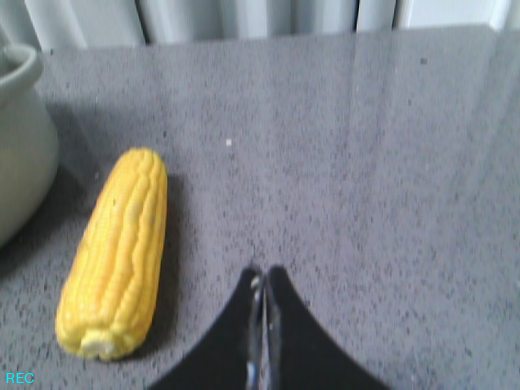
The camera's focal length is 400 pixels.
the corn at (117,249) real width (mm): 47
